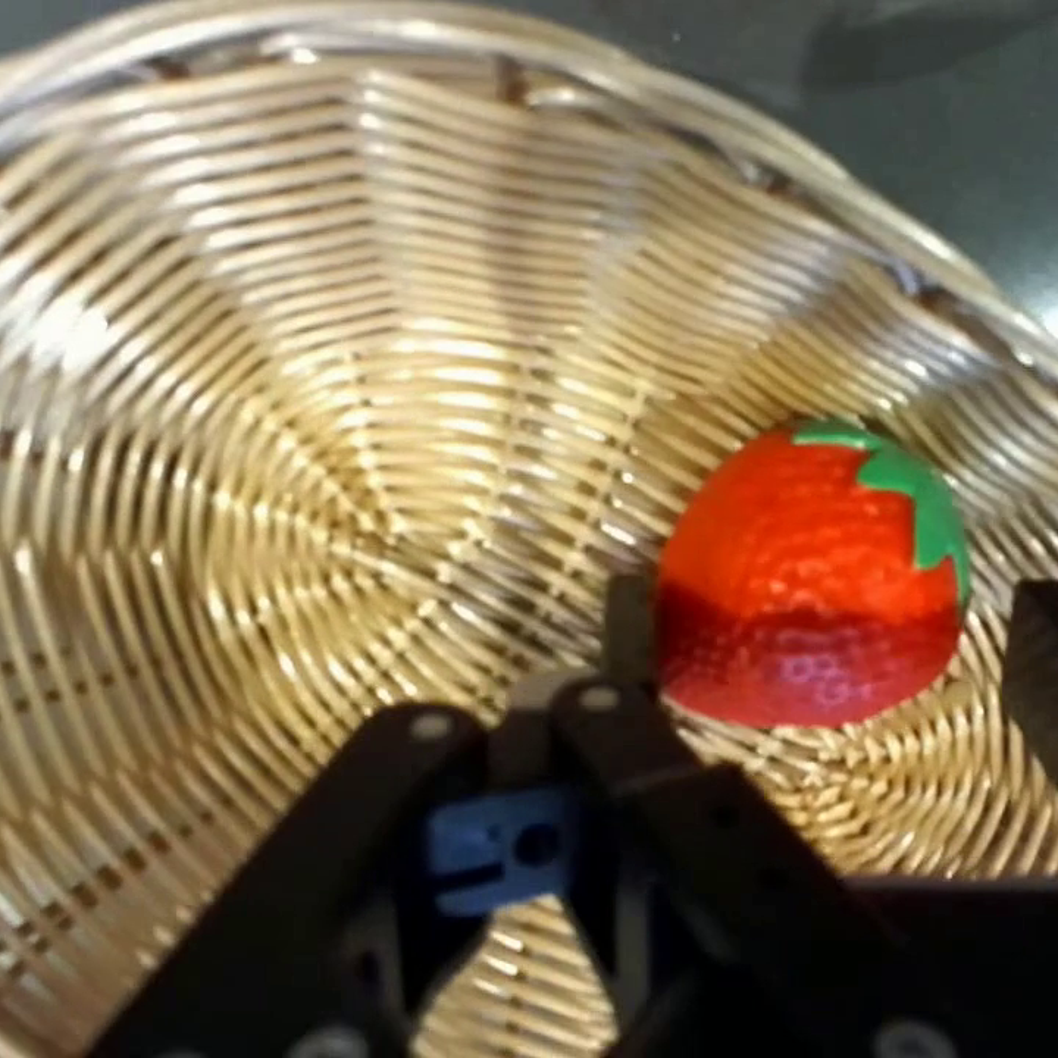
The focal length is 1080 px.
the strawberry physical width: 4.6 cm.
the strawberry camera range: 15.0 cm.
